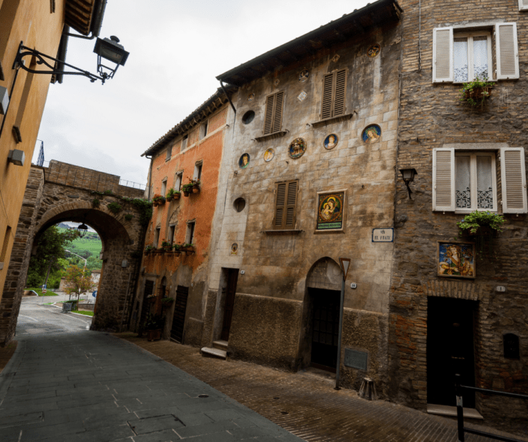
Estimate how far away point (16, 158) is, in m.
5.227
